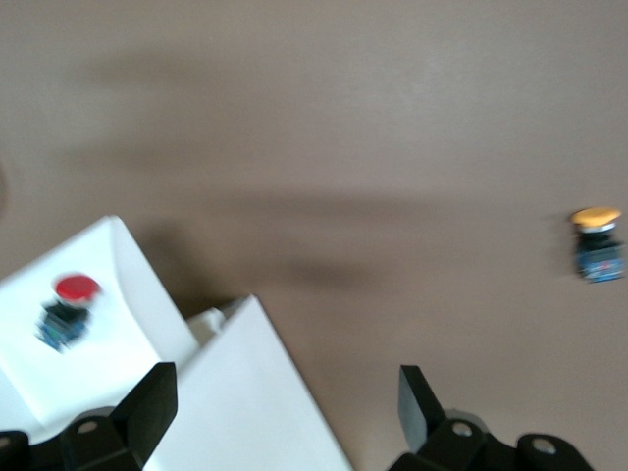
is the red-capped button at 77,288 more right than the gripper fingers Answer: no
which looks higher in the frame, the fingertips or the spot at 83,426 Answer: In the frame, the fingertips appear higher than the spot at 83,426.
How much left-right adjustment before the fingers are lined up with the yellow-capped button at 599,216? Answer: It's 32.2 centimetres to the right.
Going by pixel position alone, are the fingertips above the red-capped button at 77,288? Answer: No.
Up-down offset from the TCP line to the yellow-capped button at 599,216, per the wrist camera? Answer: Just 5.3 centimetres up.
